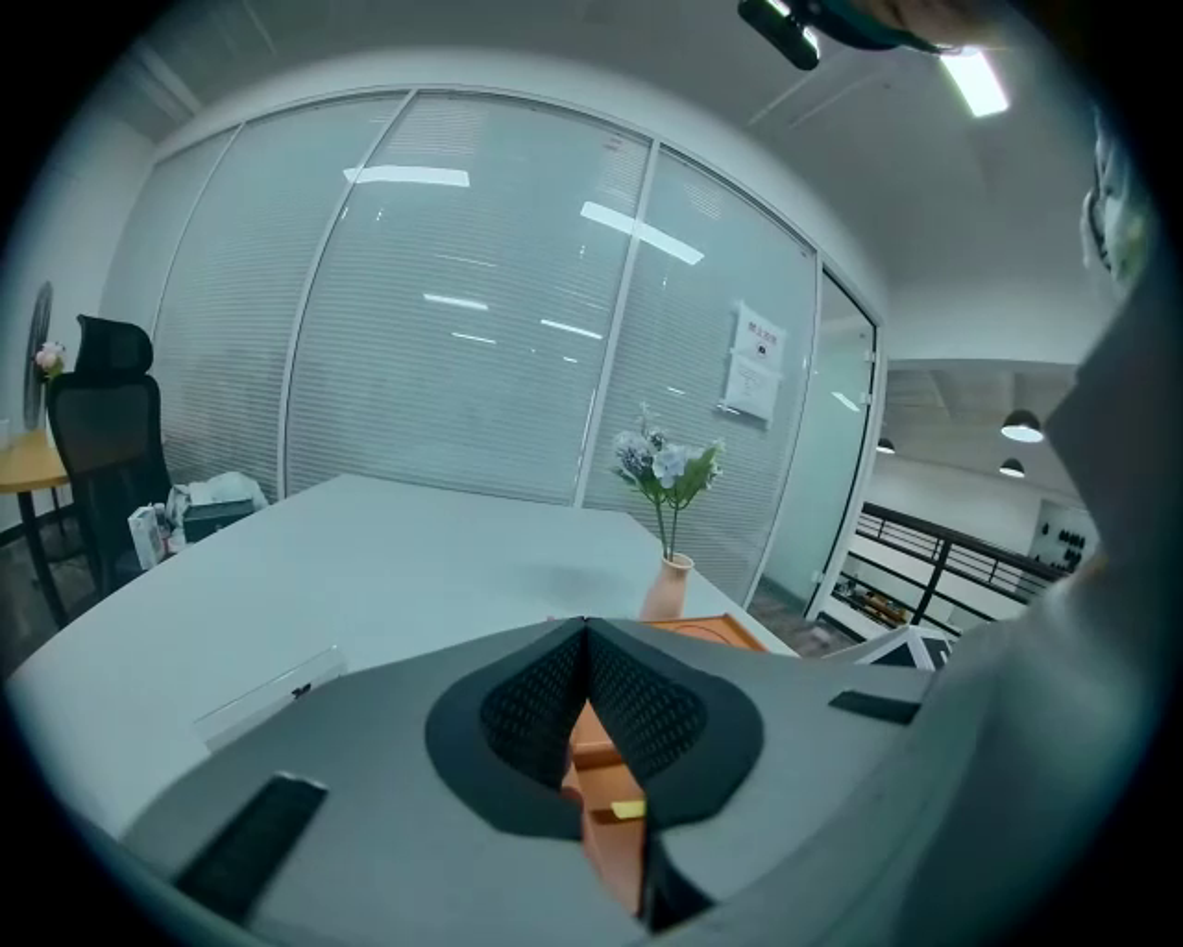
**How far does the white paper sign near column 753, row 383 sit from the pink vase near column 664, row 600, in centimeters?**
115.2 centimeters

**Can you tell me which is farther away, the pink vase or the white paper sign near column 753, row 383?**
the white paper sign

